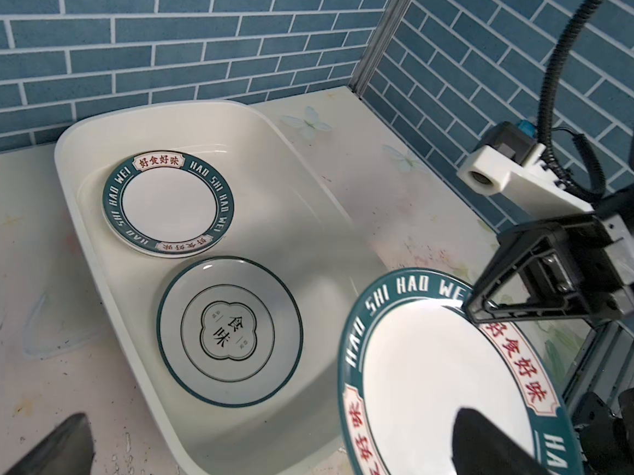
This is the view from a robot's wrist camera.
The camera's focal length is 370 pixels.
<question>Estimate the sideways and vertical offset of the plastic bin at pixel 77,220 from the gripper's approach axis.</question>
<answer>20.3 centimetres left / 9.4 centimetres down.</answer>
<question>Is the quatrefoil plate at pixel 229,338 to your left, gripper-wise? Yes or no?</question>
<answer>Yes.</answer>
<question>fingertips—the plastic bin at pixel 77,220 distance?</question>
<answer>About 36.8 centimetres.</answer>
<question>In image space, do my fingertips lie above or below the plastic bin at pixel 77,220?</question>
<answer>Below.</answer>
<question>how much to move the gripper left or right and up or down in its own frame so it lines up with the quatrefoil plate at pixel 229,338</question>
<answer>4.6 centimetres left / 24.1 centimetres down.</answer>
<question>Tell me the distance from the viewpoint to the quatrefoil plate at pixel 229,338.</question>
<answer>About 45.1 centimetres.</answer>
